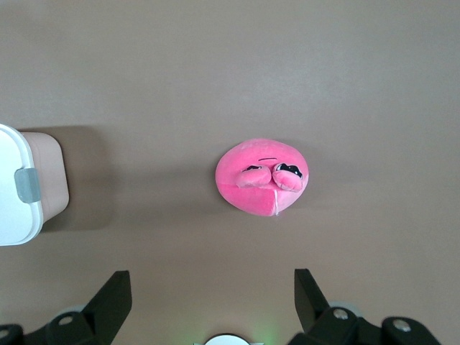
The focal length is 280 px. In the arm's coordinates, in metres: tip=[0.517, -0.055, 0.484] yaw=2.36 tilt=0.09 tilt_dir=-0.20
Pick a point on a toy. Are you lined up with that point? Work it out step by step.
Toy: pixel (262, 174)
Where the gripper would land: (238, 177)
Offset right in the picture ~ 0.041 m
Offset up in the picture ~ 0.008 m
Picture right, in the arm's axes = (cos(yaw), sin(yaw)) = (cos(2.36), sin(2.36)) = (-0.710, 0.704)
Picture up, in the arm's axes = (-sin(yaw), cos(yaw)) = (-0.704, -0.710)
Move = offset right * picture right + offset up * picture up = 0.041 * (-0.710, 0.704) + 0.008 * (-0.704, -0.710) = (-0.035, 0.023) m
Target = tip + move = (0.517, -0.055) + (-0.035, 0.023) = (0.482, -0.032) m
Distance to move = sqrt((-0.035)**2 + 0.023**2) = 0.042 m
Lined up (within 0.02 m)? 0.042 >= 0.02, so no
